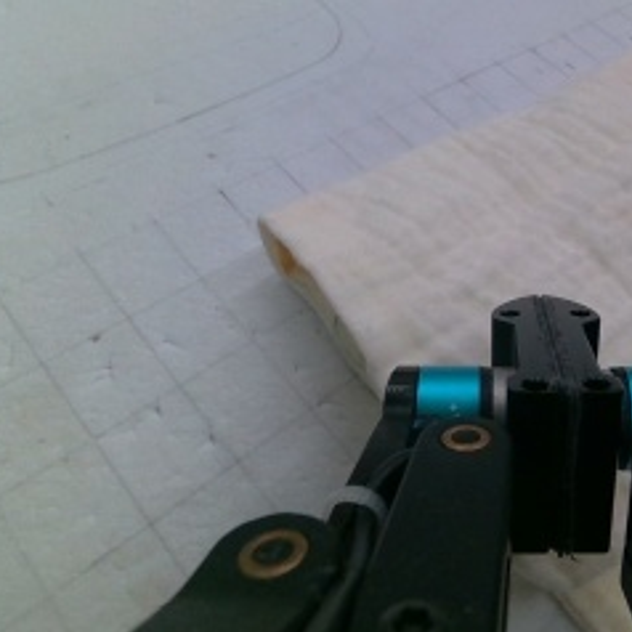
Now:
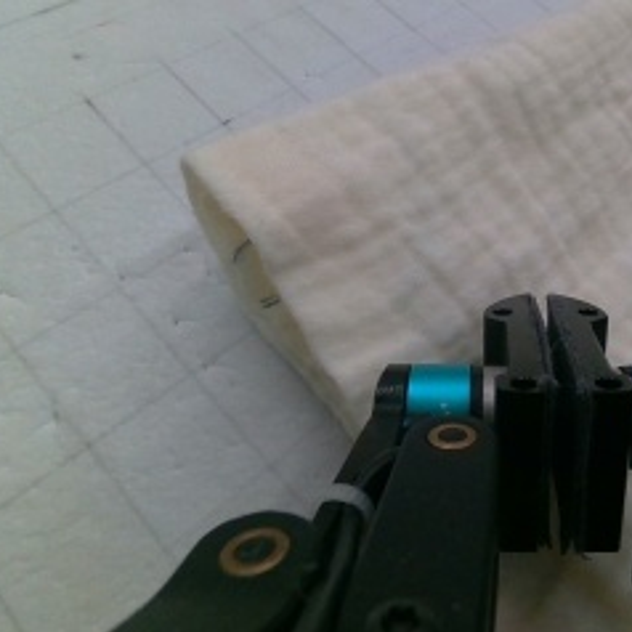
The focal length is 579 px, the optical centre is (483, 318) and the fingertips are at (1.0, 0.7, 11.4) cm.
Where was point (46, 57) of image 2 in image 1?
[188, 155]
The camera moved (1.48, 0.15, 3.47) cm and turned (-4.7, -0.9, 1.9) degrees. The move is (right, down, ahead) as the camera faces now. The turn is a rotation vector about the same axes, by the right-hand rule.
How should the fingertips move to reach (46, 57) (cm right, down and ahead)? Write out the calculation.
Same point in image 1: (188, 155)
Lens distortion: small
Without the rotation = (188, 155) rotated by (4.7, 0.9, -1.9) degrees = (186, 114)
Parallax in x = 186 − 46 = 140 px
Pixels from centre = 186 − 483 = -297 px
Depth = (focal length × move right − pixels from centre × move ahead) / parallax = (579 × 1.48 − (-297) × 3.47) / 140 = (856.92 − (-1030.59)) / 140 = 1887.51 / 140 = 13.5 cm
Right of the camera ≈ -10.3 cm
Down from the camera ≈ -6.2 cm
Offset = (right, down, depth) − fingertips = (-10.3, -6.2, 13.5) − (1.0, 0.7, 11.4) = (-11.3, -6.9, 2.1) cm
Between the fingers? no
